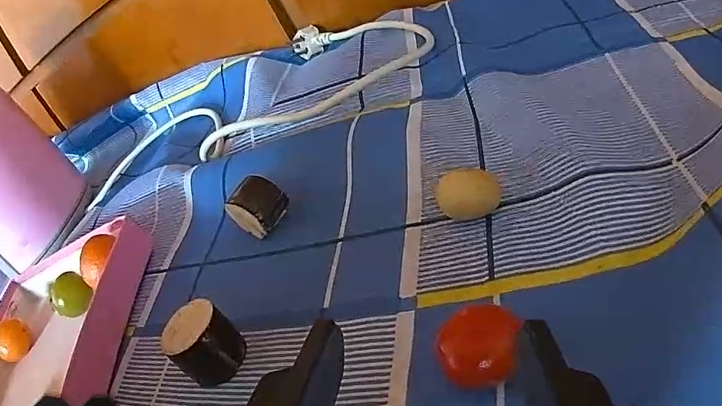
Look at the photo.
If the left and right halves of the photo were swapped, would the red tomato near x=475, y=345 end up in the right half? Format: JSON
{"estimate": "no"}
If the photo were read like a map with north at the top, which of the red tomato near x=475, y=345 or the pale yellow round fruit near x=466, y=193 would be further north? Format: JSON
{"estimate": "the pale yellow round fruit"}
